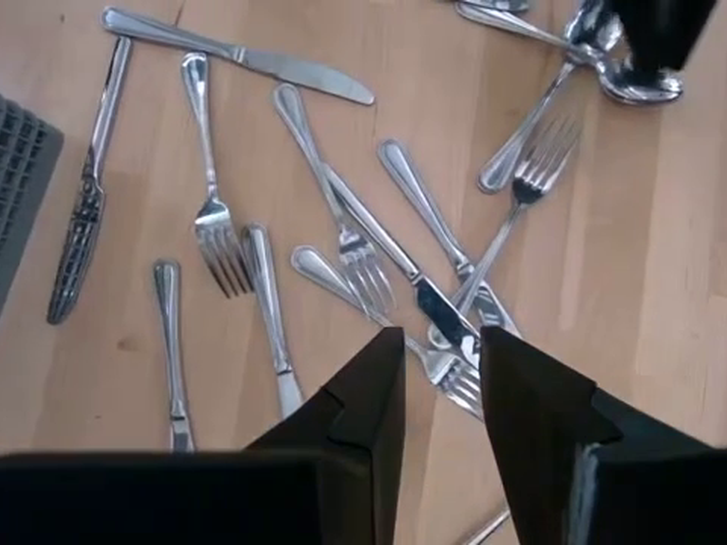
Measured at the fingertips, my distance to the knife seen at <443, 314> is 25.3 cm.
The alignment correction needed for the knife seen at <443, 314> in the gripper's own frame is 2.6 cm to the right and 10.0 cm down.
